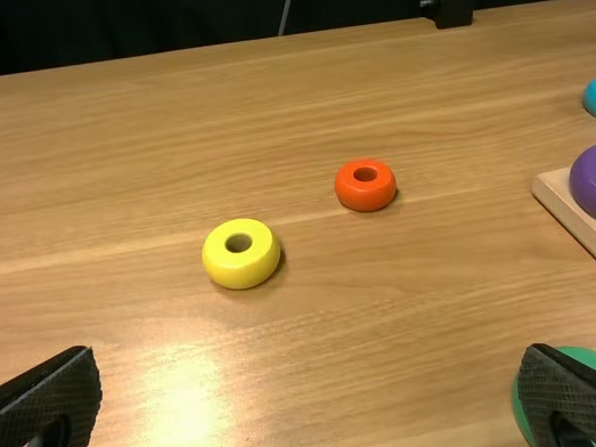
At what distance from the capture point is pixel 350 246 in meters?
0.293

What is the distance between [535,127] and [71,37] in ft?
2.237

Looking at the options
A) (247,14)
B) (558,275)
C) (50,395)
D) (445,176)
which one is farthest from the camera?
(247,14)

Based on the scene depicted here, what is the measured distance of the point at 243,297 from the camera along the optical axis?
0.271 meters

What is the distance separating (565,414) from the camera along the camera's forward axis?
6.7 cm

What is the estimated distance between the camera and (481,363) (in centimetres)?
22.6

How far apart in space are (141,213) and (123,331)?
105 mm

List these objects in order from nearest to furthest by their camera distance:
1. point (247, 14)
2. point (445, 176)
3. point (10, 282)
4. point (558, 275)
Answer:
point (558, 275)
point (10, 282)
point (445, 176)
point (247, 14)

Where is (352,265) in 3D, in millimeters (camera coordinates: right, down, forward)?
(34, 26, 282)

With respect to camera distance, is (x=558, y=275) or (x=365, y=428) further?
(x=558, y=275)

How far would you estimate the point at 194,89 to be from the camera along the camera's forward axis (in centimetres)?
48.1

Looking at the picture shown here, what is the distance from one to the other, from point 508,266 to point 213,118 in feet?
0.972

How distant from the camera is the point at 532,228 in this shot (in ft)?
0.955

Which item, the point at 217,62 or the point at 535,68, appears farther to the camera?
the point at 217,62

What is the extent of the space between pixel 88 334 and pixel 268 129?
232 mm

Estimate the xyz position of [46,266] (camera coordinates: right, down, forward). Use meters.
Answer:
(-0.172, 0.029, 0.304)

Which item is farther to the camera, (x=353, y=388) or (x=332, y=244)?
(x=332, y=244)

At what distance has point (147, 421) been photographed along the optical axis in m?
0.219

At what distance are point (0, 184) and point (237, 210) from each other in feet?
0.715

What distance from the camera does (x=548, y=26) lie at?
1.742 feet

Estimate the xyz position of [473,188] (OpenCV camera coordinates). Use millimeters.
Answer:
(129, -26, 325)

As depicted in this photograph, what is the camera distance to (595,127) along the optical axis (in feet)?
1.212

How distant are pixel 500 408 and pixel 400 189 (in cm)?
16.7
